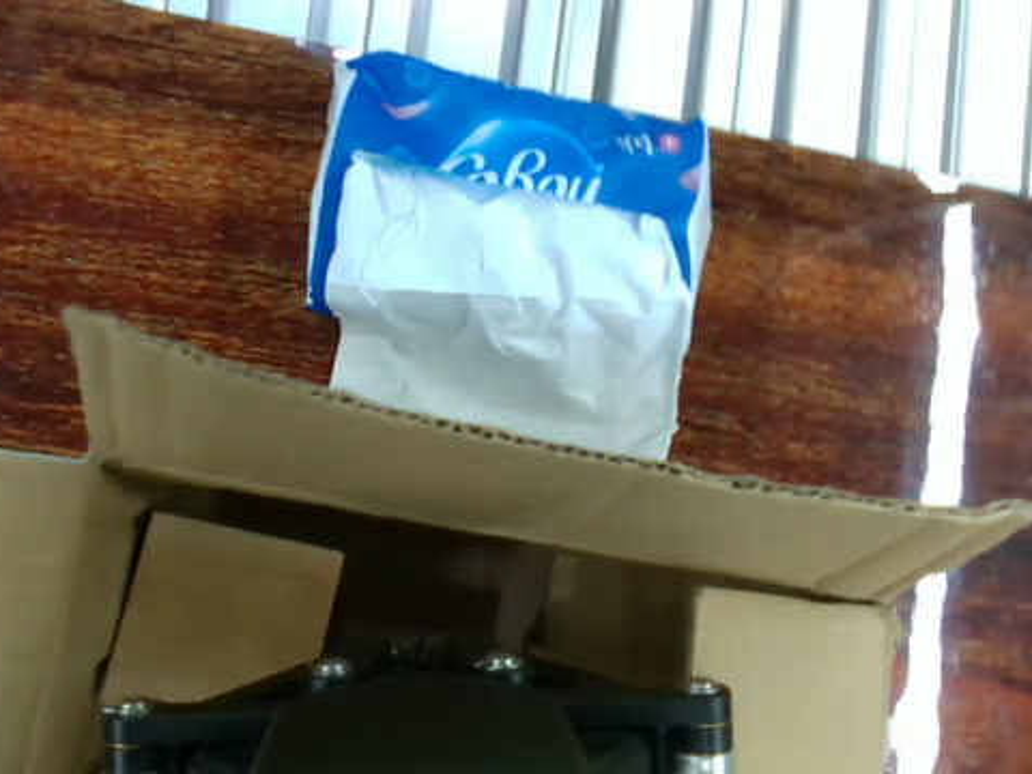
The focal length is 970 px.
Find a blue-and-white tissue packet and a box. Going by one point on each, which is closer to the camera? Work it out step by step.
Blue-and-white tissue packet: pixel (512, 201), depth ≈ 34.8 cm
Box: pixel (727, 579), depth ≈ 25.0 cm
Comparison: 25.0 < 34.8
Answer: box
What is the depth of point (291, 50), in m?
0.395
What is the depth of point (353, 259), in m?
0.343
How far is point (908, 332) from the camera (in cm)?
42.2
